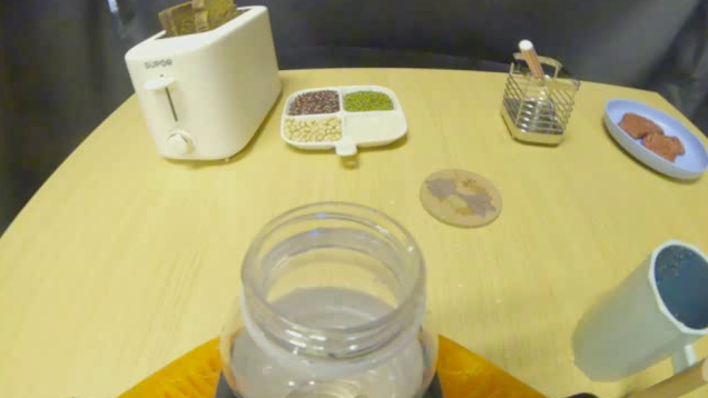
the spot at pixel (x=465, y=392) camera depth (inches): 4
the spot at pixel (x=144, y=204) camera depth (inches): 14
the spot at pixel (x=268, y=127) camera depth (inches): 18
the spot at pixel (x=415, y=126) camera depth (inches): 18
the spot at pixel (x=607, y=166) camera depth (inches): 16
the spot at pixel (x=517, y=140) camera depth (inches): 17
